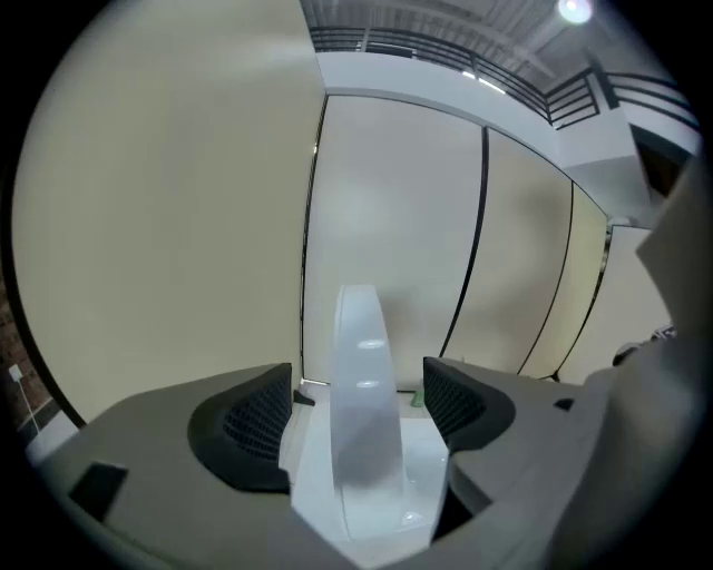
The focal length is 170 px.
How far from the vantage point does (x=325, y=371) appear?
100.2 centimetres

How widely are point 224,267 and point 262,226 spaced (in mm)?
169

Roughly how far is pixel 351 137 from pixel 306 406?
1.486 meters

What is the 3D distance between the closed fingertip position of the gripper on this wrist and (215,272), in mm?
320

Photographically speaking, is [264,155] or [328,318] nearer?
[264,155]

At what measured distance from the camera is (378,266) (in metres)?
0.823

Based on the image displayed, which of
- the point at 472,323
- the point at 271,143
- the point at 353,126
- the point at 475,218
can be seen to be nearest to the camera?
the point at 271,143

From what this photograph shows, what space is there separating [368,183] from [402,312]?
26.65 inches

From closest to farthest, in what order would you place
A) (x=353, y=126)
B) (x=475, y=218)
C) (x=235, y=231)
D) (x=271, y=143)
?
(x=235, y=231) < (x=271, y=143) < (x=353, y=126) < (x=475, y=218)

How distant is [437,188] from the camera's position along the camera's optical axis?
71.8cm

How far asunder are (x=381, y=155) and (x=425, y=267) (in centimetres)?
59.3

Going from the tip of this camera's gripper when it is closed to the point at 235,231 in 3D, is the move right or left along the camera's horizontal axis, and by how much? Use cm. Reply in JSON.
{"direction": "left", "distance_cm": 26.5}

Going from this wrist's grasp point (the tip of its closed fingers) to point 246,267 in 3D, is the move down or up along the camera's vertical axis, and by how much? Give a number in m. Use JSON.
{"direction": "up", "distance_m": 0.089}

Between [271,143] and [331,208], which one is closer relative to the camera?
[271,143]

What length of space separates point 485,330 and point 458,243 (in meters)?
0.609

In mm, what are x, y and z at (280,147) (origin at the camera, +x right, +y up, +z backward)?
(-227, 390, -381)

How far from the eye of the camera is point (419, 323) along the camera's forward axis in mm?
903

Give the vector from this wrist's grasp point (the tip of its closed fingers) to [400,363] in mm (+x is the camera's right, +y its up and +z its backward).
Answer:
(252, -456, -870)

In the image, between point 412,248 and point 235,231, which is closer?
point 235,231

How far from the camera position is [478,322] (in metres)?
0.902

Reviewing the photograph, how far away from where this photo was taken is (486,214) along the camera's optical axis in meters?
0.736

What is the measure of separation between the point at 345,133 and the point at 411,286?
2.760ft

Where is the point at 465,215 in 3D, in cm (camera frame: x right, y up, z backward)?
(54.3, 34.4, -74.6)

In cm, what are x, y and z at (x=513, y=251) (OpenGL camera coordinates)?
(90.6, 18.5, -77.8)

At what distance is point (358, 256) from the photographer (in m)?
0.812

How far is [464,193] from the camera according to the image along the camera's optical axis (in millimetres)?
716

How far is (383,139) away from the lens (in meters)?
0.662
